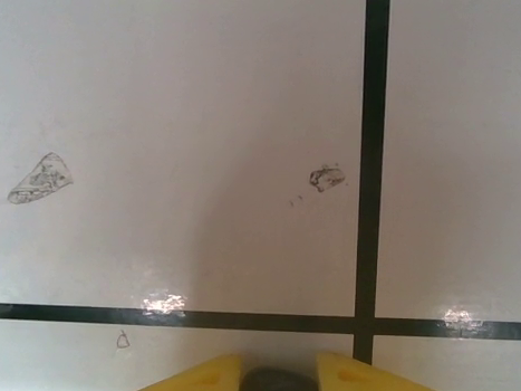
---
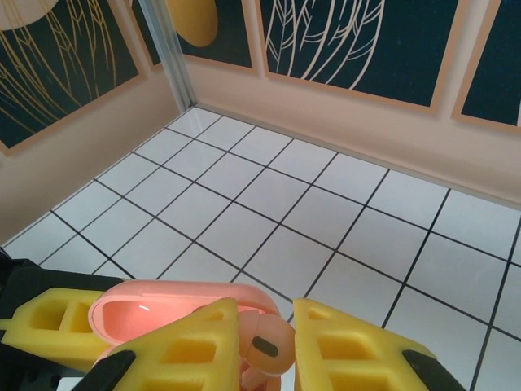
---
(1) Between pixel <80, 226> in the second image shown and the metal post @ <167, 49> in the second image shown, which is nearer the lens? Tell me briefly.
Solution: Pixel <80, 226> in the second image shown, it seems.
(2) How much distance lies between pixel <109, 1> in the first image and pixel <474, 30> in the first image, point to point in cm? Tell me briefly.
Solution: 6.3 cm
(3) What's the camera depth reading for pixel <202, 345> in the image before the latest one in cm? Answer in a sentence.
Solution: It's roughly 9.4 cm from the lens.
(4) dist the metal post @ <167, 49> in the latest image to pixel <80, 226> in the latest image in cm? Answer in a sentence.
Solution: It comes to 44.9 cm.
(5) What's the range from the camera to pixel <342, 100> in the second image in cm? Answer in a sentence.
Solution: That's 57.6 cm.
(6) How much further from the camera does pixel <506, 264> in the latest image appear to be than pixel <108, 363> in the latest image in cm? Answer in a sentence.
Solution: Pixel <506, 264> in the latest image is 35.7 cm farther back.
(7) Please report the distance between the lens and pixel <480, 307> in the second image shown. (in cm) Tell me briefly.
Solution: Roughly 38.6 cm from the viewpoint.
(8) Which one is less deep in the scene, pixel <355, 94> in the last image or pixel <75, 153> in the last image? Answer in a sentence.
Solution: Pixel <355, 94> in the last image is nearer.
